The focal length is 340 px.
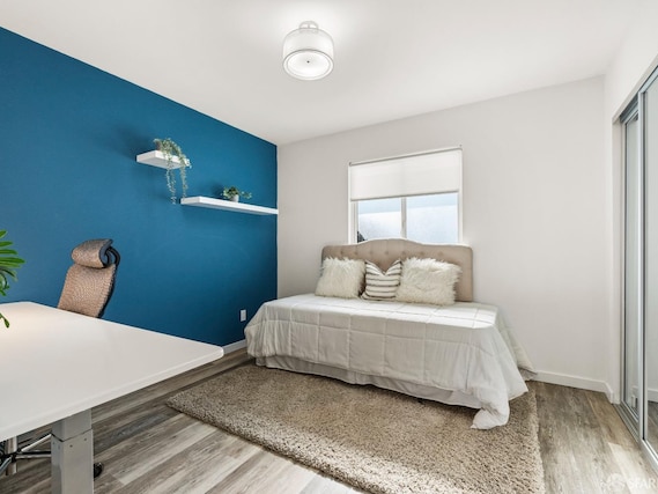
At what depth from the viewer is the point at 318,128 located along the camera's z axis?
3.80 metres

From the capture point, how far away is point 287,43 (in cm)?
198

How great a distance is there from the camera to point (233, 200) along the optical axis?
134 inches

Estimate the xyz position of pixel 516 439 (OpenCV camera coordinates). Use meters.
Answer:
(1.04, 1.07, 1.95)

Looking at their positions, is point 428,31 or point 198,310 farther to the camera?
point 198,310

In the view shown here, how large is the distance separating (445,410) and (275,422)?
114cm

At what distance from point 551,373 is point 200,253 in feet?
10.7

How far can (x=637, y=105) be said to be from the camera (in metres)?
2.06

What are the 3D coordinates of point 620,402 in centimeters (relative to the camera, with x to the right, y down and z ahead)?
(200, 107, 244)

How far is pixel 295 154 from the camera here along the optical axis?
4.21 meters

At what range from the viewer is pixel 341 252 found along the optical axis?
12.4 ft

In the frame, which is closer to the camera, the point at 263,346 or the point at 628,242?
the point at 628,242

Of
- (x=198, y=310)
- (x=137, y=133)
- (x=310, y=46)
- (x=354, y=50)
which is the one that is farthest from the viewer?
(x=198, y=310)

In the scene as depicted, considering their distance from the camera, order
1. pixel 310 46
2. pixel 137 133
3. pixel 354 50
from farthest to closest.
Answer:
pixel 137 133, pixel 354 50, pixel 310 46

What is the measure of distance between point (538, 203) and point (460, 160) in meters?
0.76

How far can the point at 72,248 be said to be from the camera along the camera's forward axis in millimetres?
2313

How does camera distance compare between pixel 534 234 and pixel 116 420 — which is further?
pixel 534 234

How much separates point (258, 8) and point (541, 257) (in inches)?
109

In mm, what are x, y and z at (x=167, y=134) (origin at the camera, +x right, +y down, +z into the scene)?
(-1441, -996, 2963)

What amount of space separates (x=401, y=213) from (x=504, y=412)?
2.08 m

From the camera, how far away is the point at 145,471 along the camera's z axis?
1.64 metres

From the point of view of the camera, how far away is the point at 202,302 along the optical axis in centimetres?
330

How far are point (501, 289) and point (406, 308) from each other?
0.92 m
